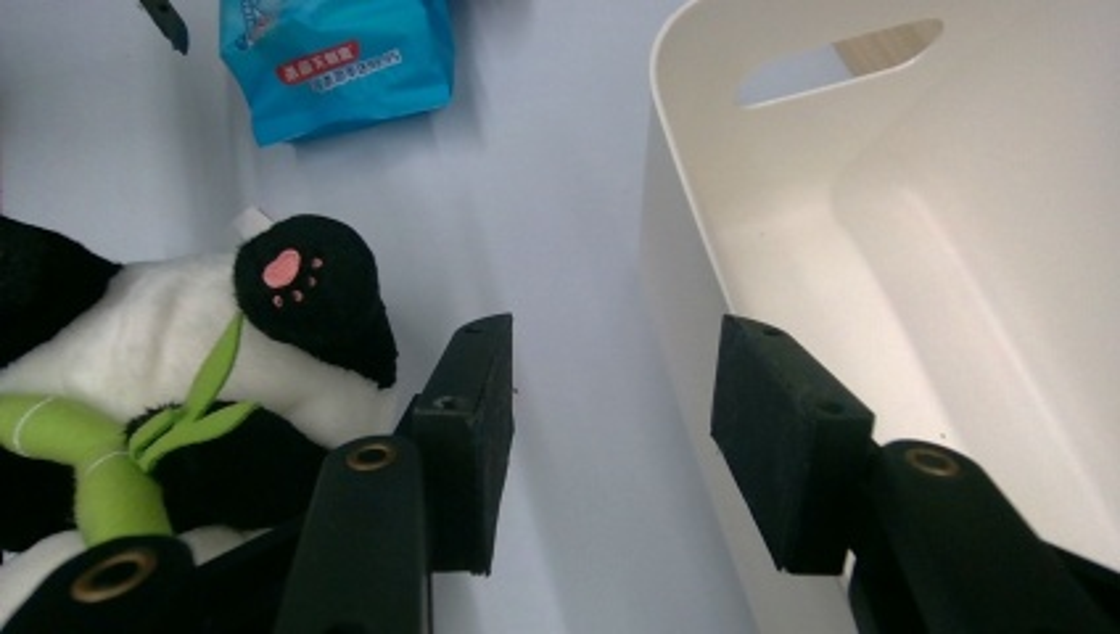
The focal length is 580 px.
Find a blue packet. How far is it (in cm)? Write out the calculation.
Location: (339, 64)
Opposite edges: (233, 72), (453, 72)
Apparent size = 453 − 233 = 220 px
Actual size ≈ 11.3 cm
Distance = focal length × actual size / apparent size = 580 × 11.3 / 220 = 29.8 cm
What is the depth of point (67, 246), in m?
0.20
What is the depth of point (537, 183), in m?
0.33
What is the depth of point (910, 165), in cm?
29.0
